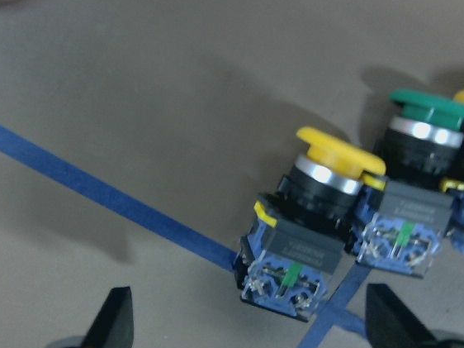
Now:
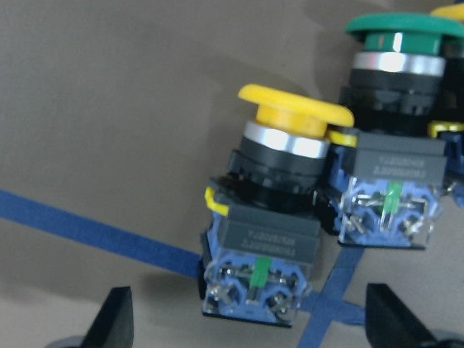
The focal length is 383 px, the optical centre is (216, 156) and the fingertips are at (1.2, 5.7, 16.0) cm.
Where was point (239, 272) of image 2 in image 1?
[274, 272]
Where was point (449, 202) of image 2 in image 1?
[447, 244]
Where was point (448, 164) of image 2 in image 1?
[453, 215]
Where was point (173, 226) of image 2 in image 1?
[220, 226]
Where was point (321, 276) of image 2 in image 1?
[332, 286]
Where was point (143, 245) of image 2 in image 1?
[193, 238]
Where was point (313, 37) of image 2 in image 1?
[362, 96]
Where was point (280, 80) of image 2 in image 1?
[328, 125]
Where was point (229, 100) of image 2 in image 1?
[284, 133]
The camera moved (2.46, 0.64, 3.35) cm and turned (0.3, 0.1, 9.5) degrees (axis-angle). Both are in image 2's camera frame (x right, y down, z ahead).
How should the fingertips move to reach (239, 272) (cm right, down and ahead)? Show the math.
In image 1: (274, 272)
Lens distortion: small
With the camera's turn undone = (274, 272) rotated by (-0.3, -0.1, -9.5) degrees = (292, 263)
Parallax in x = 292 - 239 = 53 px
Pixels from centre = 292 - 216 = 76 px
Depth = (focal length × move right - pixels from centre × move ahead) / parallax = (383 × 2.46 - 76 × 3.35) / 53 = (942.18 - 254.6) / 53 = 687.58 / 53 = 13.0 cm
Right of the camera = (x - centre x) × depth / focal length = (239 - 216) × 13.0 / 383 = 0.8 cm
Down from the camera = (y - centre y) × depth / focal length = (272 - 156) × 13.0 / 383 = 3.9 cm
From the fingertips = (right, down, depth) - fingertips = (0.8, 3.9, 13.0) - (1.2, 5.7, 16.0) = (-0.4, -1.8, -3.0) cm
Is that point where the fingertips would close? no
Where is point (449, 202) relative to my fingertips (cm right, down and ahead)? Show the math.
In image 1: (447, 244)
Lens distortion: small
With the camera's turn undone = (447, 244) rotated by (-0.3, -0.1, -9.5) degrees = (458, 207)
Parallax in x = 458 - 449 = 9 px, too small to triangulate
Depth ≈ 16.6 cm
Right of the camera = (x - centre x) × depth / focal length = (449 - 216) × 16.6 / 383 = 10.1 cm
Down from the camera = (y - centre y) × depth / focal length = (202 - 156) × 16.6 / 383 = 2.0 cm
From the fingertips = (right, down, depth) - fingertips = (10.1, 2.0, 16.6) - (1.2, 5.7, 16.0) = (8.9, -3.7, 0.6) cm
Is that point where the fingertips would close? no
